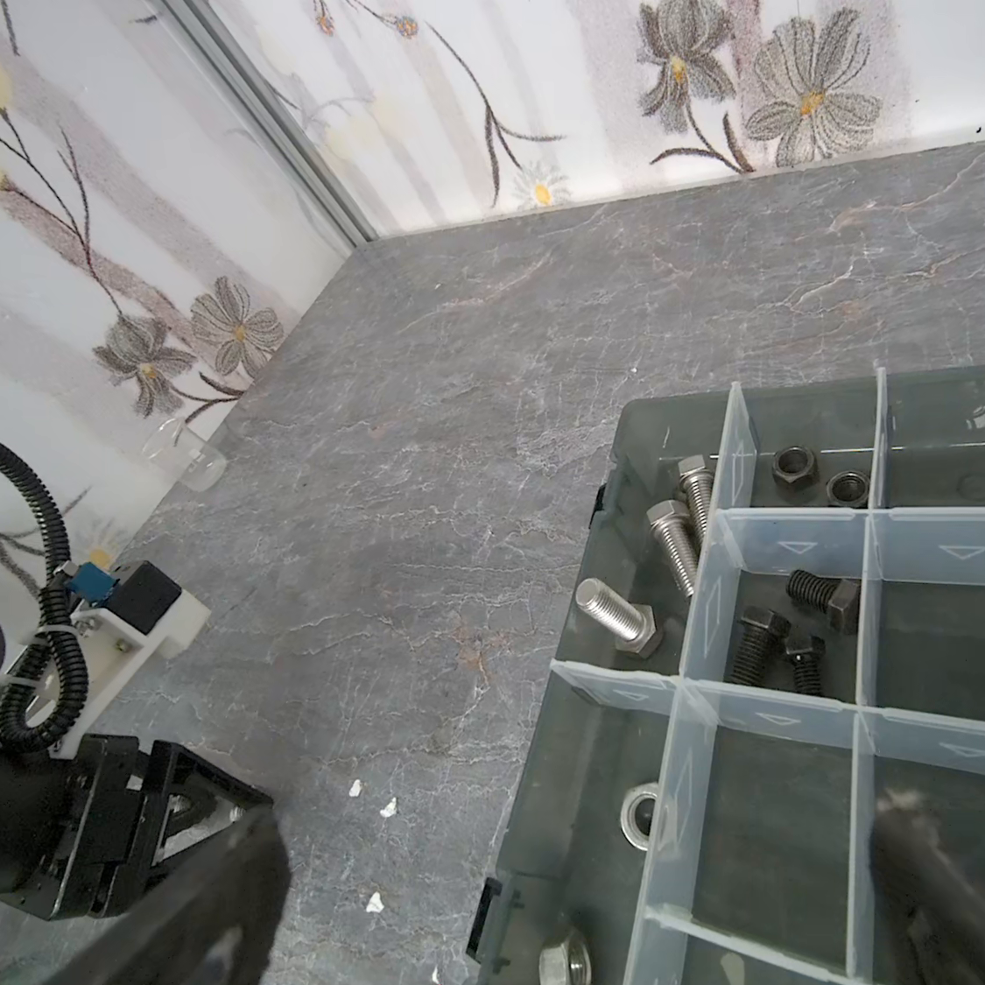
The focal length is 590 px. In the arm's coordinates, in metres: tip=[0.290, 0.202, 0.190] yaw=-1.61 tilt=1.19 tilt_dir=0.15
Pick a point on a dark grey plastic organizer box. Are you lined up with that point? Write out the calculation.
Dark grey plastic organizer box: at (762, 982)
Where the gripper would land if it went straight down: (778, 949)
Offset right in the picture ≈ -0.008 m
Offset up in the picture ≈ -0.009 m
Picture right, in the arm's axes = (cos(yaw), sin(yaw)) = (cos(-1.61), sin(-1.61)) = (-0.039, -0.999)
Picture up, in the arm's axes = (-sin(yaw), cos(yaw)) = (0.999, -0.039)
Move = offset right × picture right + offset up × picture up = -0.008 × (-0.039, -0.999) + (-0.009) × (0.999, -0.039) = (-0.009, 0.008) m
Goal = tip + move = (0.290, 0.202) + (-0.009, 0.008) = (0.281, 0.210) m
Length of the move = √((-0.009)² + 0.008²) = 0.012 m
Lined up (within 0.02 m)? 0.012 < 0.02, so yes
